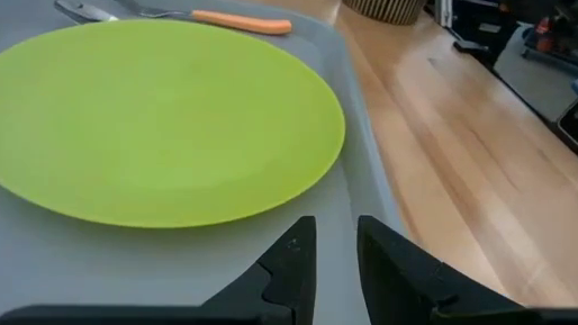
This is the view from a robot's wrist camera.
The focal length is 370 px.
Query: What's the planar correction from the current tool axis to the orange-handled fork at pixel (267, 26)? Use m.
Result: left by 0.050 m, up by 0.073 m
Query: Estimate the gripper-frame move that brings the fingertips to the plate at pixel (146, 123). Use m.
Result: left by 0.119 m, up by 0.003 m, forward by 0.152 m
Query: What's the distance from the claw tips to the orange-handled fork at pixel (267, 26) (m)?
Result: around 0.337 m
